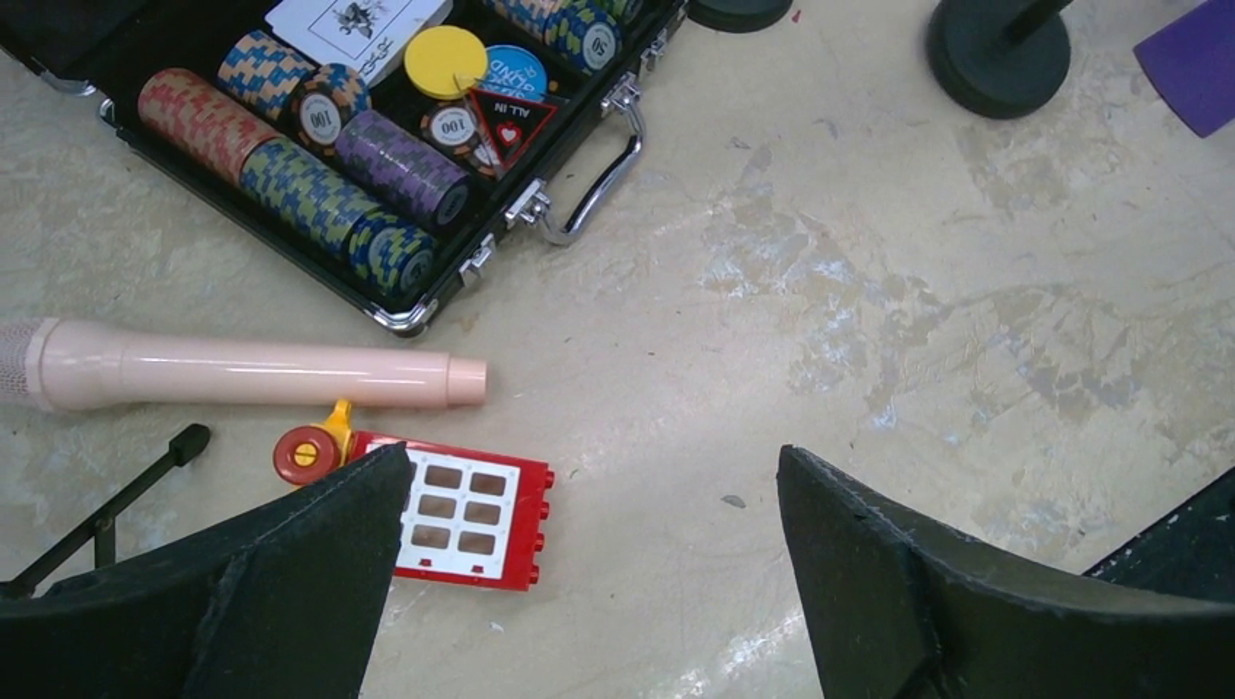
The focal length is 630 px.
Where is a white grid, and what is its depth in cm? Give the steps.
Position in the image: (456, 561)
Edges: (447, 572), (463, 459)
Span in the image = sqrt((463 - 447)^2 + (572 - 459)^2) = 114 px
Physical span ≈ 5.4 cm
Depth = focal length * physical span / span in the image = 630 * 5.4 / 114 = 29.8 cm
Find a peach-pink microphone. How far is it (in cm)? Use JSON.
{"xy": [79, 364], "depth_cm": 28.9}
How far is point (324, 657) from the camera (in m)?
0.104
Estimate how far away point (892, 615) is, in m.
0.086
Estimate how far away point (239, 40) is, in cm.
34.4
